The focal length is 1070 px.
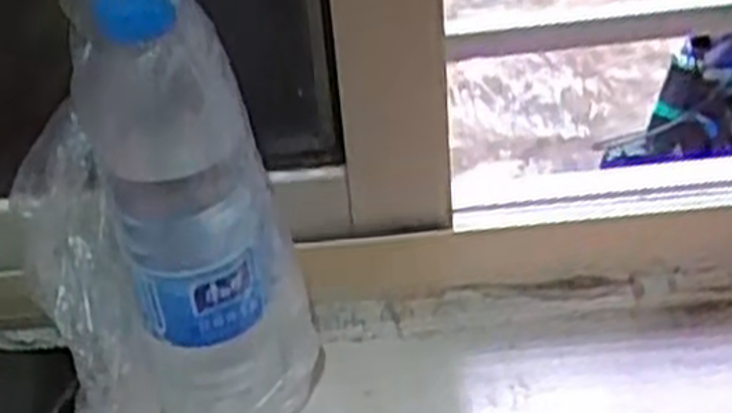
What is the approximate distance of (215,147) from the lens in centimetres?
48.3

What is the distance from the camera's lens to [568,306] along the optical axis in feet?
1.835

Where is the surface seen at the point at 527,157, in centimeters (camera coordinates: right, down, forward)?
(36.2, -10.9, 243.0)

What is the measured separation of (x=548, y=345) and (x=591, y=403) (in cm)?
4.4

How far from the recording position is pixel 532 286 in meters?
0.555

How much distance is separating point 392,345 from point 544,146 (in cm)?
197.3

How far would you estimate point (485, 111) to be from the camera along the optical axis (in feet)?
8.462

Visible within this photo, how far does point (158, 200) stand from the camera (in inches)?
17.95

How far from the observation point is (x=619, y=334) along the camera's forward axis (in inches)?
21.93

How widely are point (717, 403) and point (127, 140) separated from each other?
302mm

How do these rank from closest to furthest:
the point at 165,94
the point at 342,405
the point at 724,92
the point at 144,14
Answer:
the point at 144,14 → the point at 165,94 → the point at 342,405 → the point at 724,92

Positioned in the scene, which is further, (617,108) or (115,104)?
(617,108)

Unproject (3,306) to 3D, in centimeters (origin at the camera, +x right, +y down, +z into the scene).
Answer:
(-19.3, 5.3, 56.0)

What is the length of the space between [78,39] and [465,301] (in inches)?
9.27

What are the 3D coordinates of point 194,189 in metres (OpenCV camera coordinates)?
(-0.073, -0.007, 0.451)

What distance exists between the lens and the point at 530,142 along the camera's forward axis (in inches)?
99.58

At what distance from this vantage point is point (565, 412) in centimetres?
51.4

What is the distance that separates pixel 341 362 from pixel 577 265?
0.131 m

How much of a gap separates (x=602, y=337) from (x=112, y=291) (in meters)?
0.249

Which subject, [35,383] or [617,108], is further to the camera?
[617,108]

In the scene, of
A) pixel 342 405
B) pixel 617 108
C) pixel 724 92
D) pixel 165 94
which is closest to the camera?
pixel 165 94

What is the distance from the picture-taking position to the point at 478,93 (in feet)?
8.213

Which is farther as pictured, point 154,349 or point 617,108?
point 617,108
